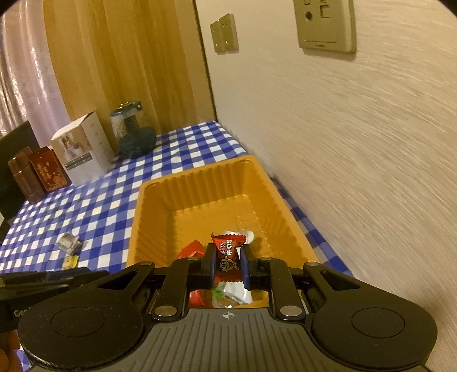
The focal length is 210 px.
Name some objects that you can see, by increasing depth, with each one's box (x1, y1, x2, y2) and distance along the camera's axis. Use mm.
- white plastic packet: [212, 282, 252, 308]; 233 mm
- yellow plastic bin: [127, 155, 318, 268]; 400 mm
- white cardboard box: [51, 112, 114, 186]; 519 mm

